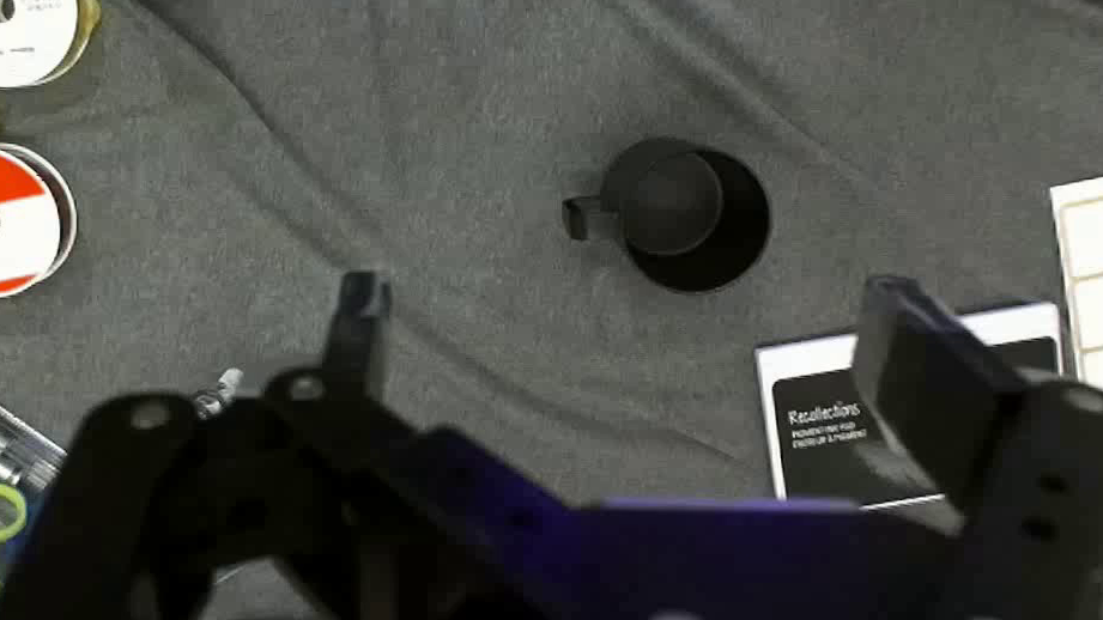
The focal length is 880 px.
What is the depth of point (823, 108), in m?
0.570
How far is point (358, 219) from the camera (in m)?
0.594
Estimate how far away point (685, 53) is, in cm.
56.3
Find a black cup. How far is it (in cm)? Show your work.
Position in the image: (682, 205)
Endpoints: (605, 173), (759, 254)
Apparent size = sqrt((759 - 605)**2 + (254 - 173)**2) = 174 px
Actual size ~ 10.7 cm
Depth = focal length * actual size / apparent size = 880 * 10.7 / 174 = 54.1 cm
